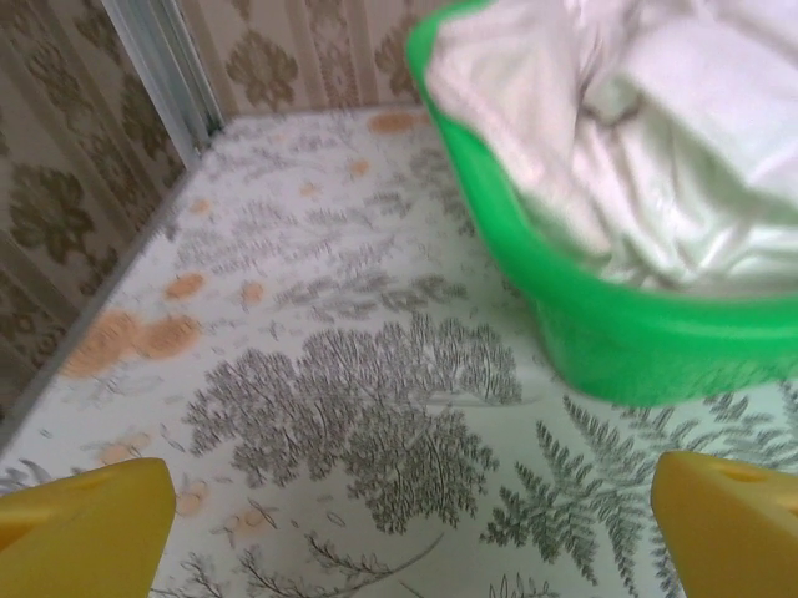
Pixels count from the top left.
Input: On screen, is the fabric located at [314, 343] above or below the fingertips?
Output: above
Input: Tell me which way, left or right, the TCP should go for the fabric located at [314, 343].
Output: left
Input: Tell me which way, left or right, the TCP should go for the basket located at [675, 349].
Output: right
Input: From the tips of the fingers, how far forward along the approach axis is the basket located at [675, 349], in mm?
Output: 31
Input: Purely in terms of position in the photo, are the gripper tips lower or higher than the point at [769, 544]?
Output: higher
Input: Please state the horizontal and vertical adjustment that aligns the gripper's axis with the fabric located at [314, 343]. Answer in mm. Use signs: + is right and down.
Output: (-48, 57)
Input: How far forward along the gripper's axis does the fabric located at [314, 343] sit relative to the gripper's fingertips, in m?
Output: 0.145
